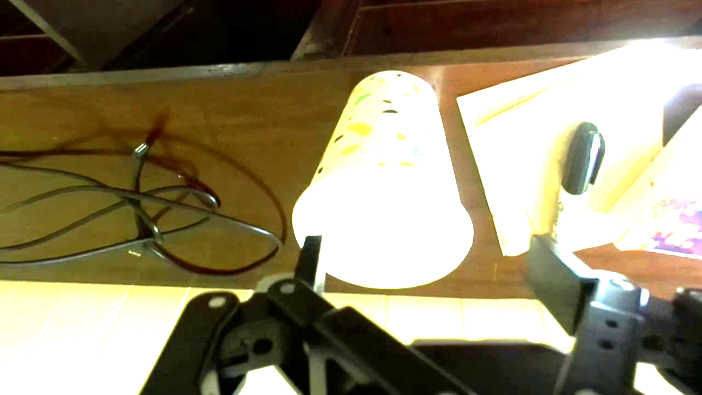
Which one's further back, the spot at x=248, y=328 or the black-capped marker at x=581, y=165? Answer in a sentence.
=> Comparing how far the spot at x=248, y=328 and the black-capped marker at x=581, y=165 are from the camera, the farther is the black-capped marker at x=581, y=165.
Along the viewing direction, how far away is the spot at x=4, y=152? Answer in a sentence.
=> From where the picture was taken, the spot at x=4, y=152 is about 358 mm away.
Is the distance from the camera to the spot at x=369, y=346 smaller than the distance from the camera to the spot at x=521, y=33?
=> Yep.
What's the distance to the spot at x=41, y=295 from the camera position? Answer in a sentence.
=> The z-distance from the camera to the spot at x=41, y=295 is 531 mm.
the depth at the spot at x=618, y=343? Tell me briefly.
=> The depth of the spot at x=618, y=343 is 86 mm.
